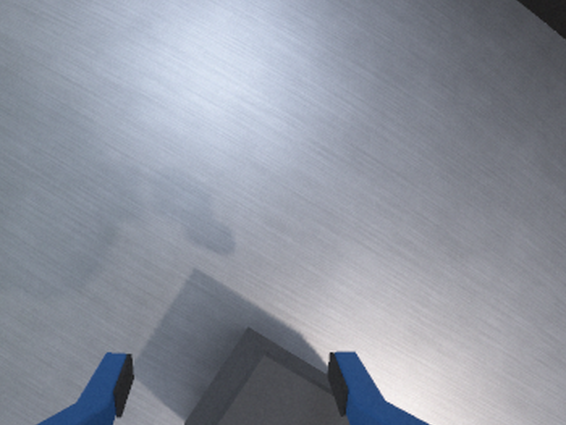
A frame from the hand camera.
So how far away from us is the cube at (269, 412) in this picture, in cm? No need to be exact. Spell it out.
Seventeen centimetres.
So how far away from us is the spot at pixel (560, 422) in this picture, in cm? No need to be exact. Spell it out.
Twenty-five centimetres.
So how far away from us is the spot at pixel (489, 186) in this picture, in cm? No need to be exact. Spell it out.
Twenty-five centimetres.
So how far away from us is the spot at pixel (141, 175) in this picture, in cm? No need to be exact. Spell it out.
Twenty-two centimetres.
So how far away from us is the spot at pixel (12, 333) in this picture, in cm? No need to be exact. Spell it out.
Twenty-one centimetres.
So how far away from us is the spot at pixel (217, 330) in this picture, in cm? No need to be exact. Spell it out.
Twenty-two centimetres.
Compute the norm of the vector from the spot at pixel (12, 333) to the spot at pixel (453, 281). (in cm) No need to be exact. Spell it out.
Twenty-two centimetres.
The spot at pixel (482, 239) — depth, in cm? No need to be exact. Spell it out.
Twenty-five centimetres.
